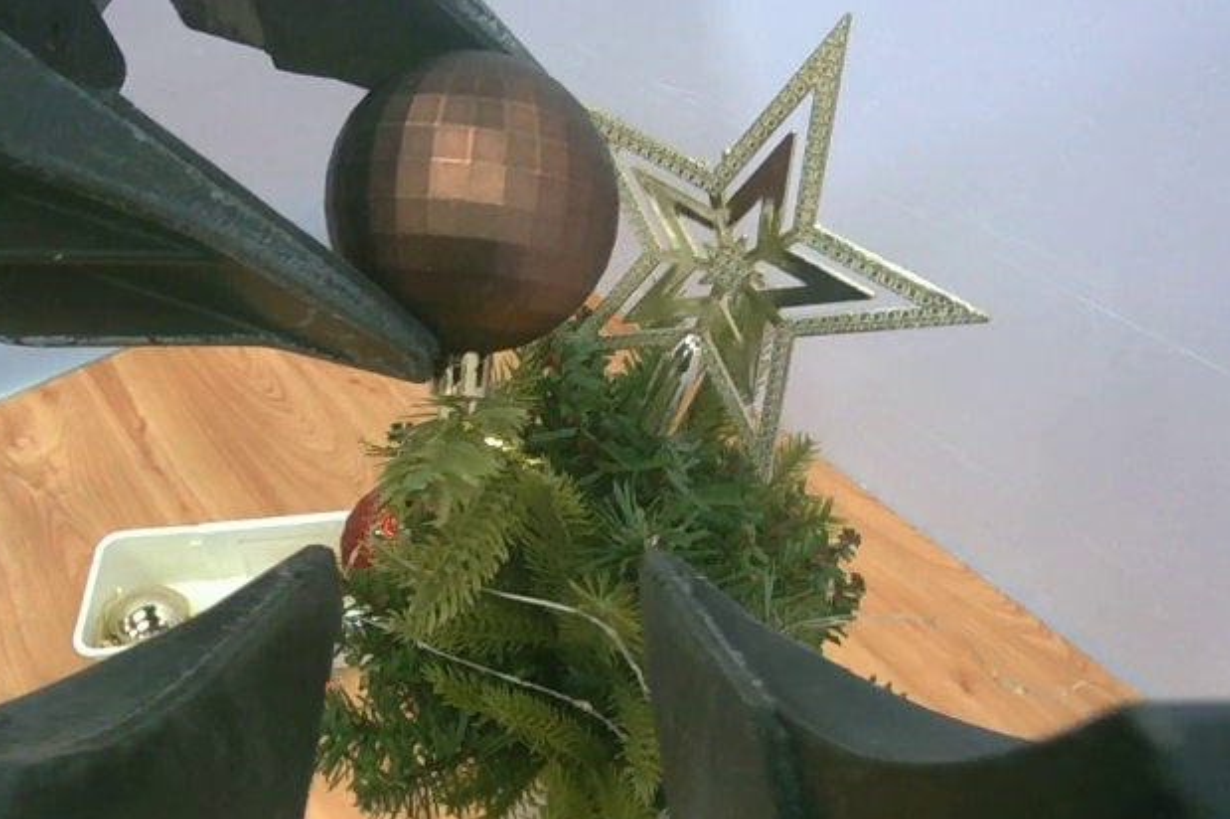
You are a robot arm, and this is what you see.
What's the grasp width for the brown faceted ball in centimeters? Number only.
5
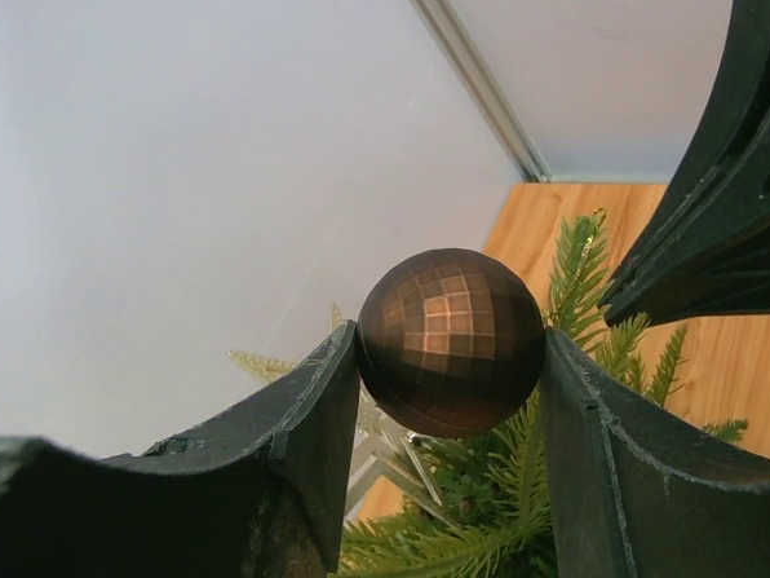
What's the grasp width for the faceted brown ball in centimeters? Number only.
4
